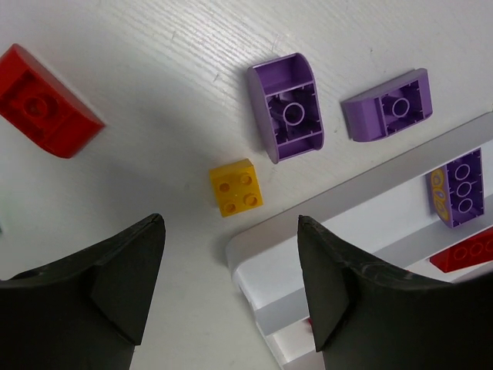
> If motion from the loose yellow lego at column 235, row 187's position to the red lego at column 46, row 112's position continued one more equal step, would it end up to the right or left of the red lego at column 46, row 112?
Left.
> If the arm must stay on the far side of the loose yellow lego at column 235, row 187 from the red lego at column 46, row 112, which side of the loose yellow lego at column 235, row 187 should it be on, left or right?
Right.
